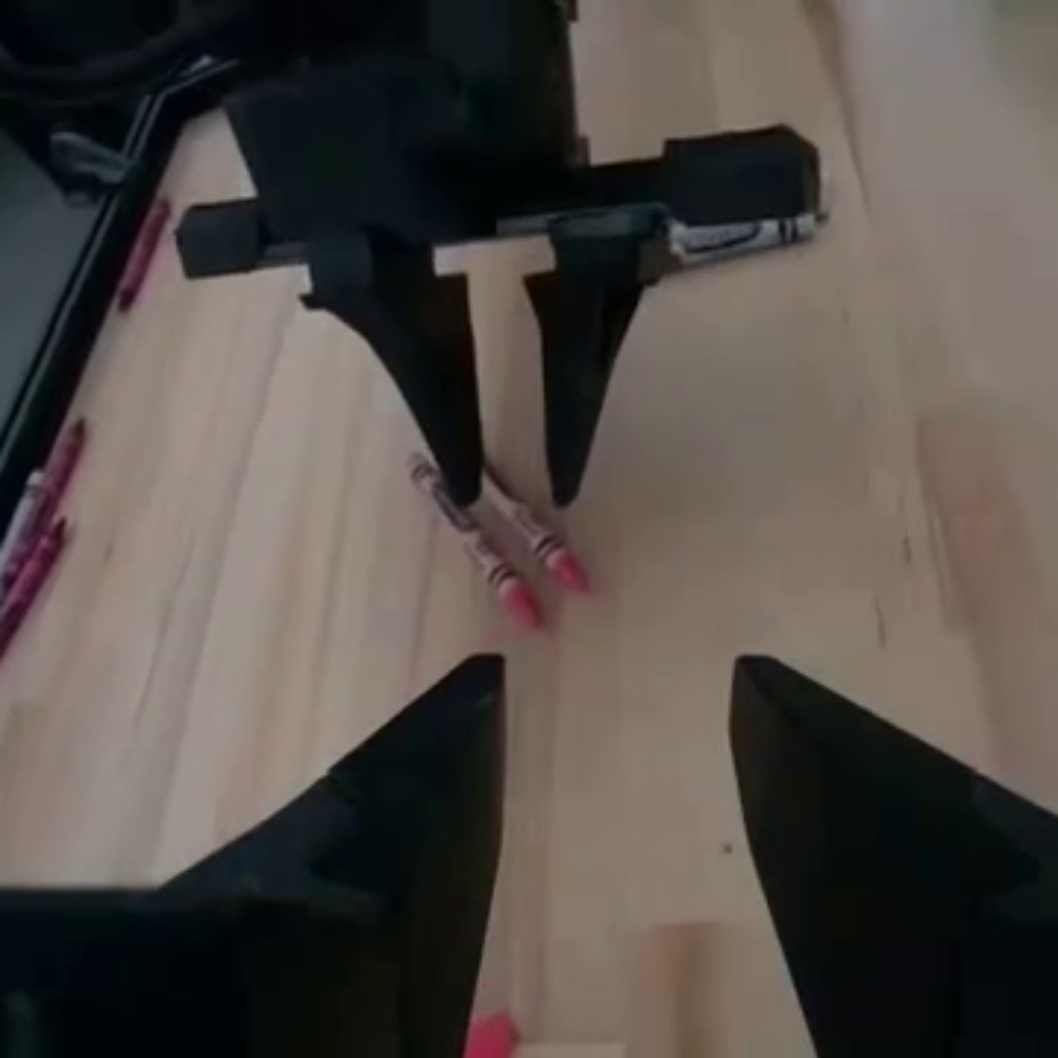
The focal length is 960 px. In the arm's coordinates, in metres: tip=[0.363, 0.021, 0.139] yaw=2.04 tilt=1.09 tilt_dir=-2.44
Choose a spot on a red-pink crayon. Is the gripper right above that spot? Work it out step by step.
Red-pink crayon: at (506, 586)
Where the gripper would land: (852, 995)
Error right in the picture ≈ -0.081 m
Error up in the picture ≈ 0.125 m
Picture right, in the arm's axes = (cos(yaw), sin(yaw)) = (cos(2.04), sin(2.04)) = (-0.452, 0.892)
Picture up, in the arm's axes = (-sin(yaw), cos(yaw)) = (-0.892, -0.452)
Move = error right * picture right + error up * picture up = -0.081 * (-0.452, 0.892) + 0.125 * (-0.892, -0.452) = (-0.075, -0.129) m
Target = tip + move = (0.363, 0.021) + (-0.075, -0.129) = (0.288, -0.108) m
Length of the move = sqrt((-0.075)^2 + (-0.129)^2) = 0.149 m
Lined up (within 0.02 m)? 0.149 >= 0.02, so no
